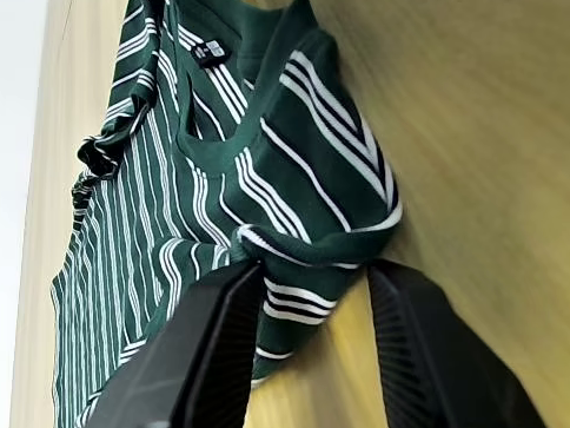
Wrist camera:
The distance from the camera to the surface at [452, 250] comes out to 9 centimeters.
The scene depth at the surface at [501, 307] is 8 centimeters.
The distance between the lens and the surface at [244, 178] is 14 centimeters.
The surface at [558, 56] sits 8 centimeters from the camera.
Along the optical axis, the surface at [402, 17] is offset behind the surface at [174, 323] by 5 centimeters.
